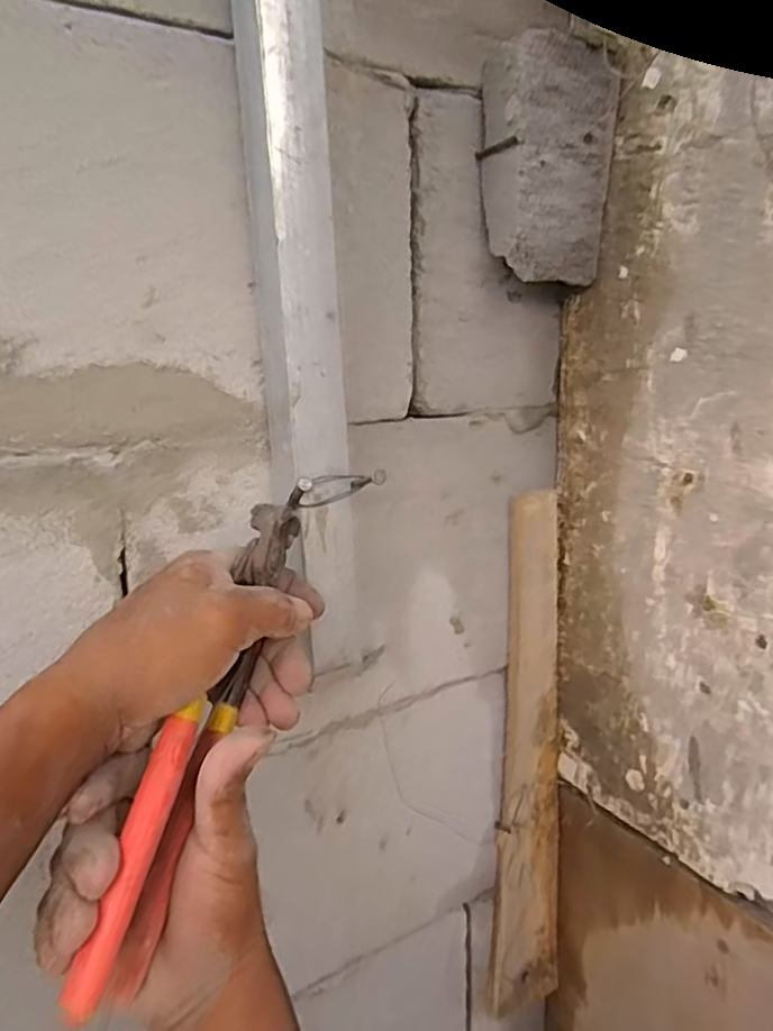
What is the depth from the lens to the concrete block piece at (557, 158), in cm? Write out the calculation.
Edge pixels: (552, 29), (533, 284)
True span across the view ≈ 16.5 cm
Span in the image = √((552 − 533)² + (284 − 29)²) = 256 px
Focal length ≈ 660 px
Depth = focal length × true span / span in the image = 660 × 16.5 / 256 = 42.5 cm
